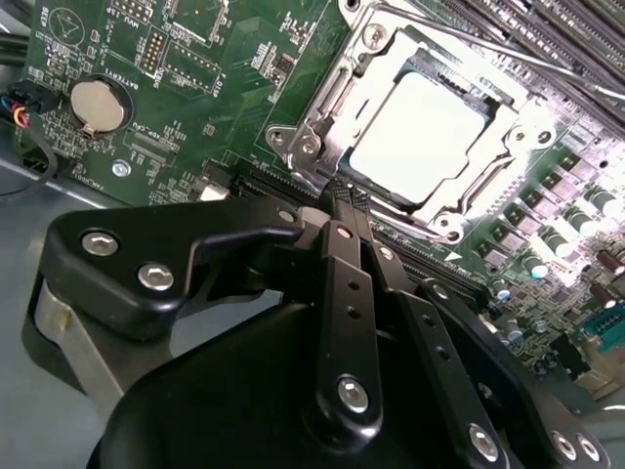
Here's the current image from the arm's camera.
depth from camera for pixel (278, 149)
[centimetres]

16.1 centimetres.

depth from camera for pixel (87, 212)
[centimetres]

7.8 centimetres.

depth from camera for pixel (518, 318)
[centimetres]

21.2 centimetres.

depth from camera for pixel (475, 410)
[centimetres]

7.0 centimetres.

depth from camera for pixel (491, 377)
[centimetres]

9.4 centimetres.

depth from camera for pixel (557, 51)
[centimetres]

13.8 centimetres.

